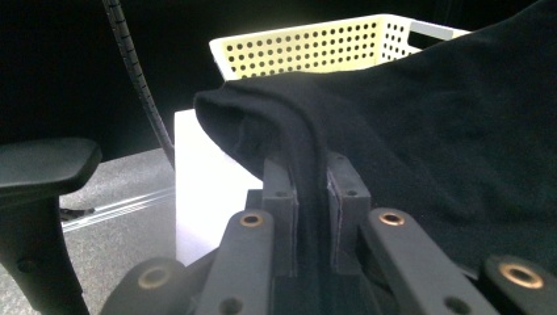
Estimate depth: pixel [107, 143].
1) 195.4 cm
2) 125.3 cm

2

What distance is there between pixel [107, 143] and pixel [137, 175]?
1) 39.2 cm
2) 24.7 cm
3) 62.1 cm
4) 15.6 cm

2

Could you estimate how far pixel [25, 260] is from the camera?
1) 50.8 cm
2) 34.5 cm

2

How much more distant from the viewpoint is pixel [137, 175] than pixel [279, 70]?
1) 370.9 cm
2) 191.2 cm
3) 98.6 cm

3

